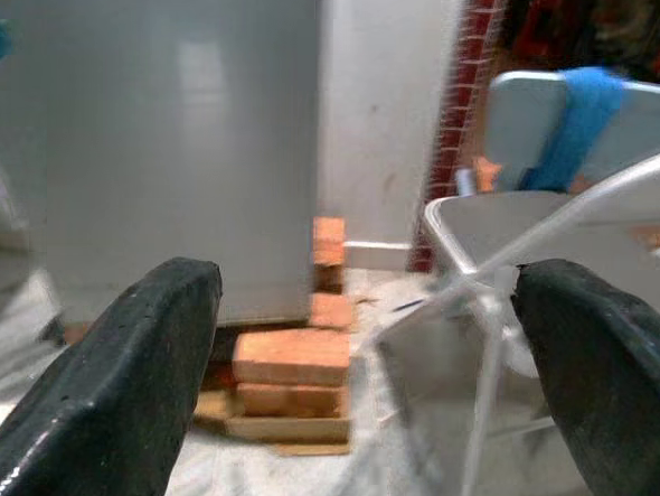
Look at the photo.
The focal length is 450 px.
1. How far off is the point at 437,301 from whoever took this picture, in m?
~0.766 m
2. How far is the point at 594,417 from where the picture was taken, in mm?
~74 mm
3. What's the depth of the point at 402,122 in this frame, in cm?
~105.2 cm
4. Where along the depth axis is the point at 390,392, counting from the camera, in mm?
~980 mm
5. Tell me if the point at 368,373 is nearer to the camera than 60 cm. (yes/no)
No
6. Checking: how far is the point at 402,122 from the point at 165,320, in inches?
~41.2 in
